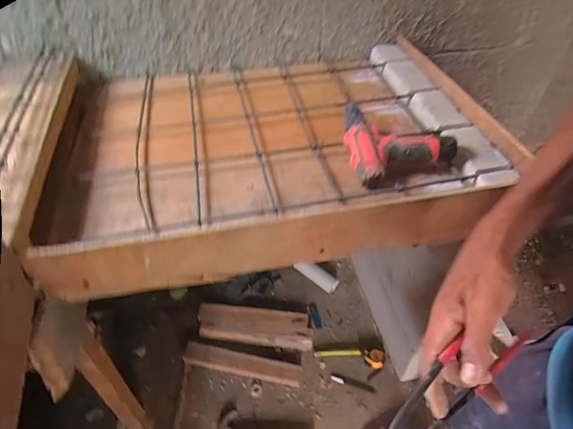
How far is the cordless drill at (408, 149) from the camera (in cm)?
73.1
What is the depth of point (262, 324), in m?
1.337
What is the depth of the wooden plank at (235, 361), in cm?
126.2
